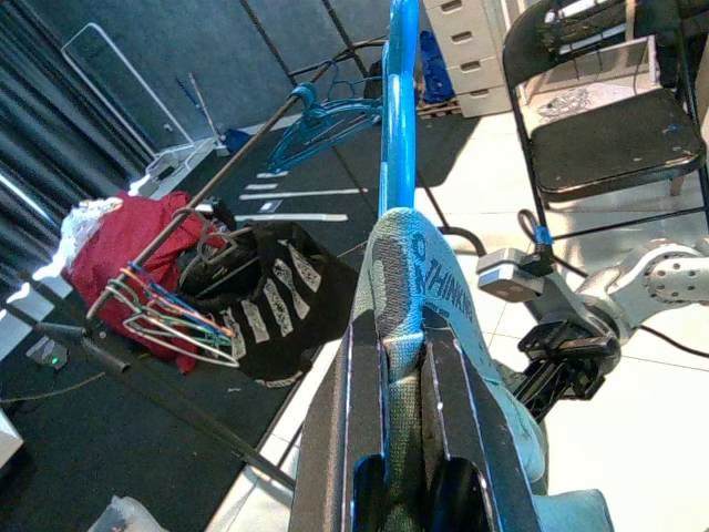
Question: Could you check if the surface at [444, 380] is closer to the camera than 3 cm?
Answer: Nope

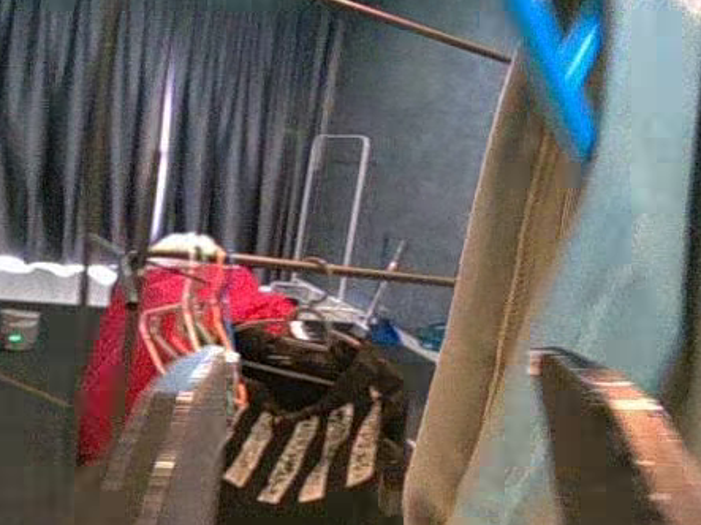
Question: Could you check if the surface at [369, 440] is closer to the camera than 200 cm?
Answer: Yep

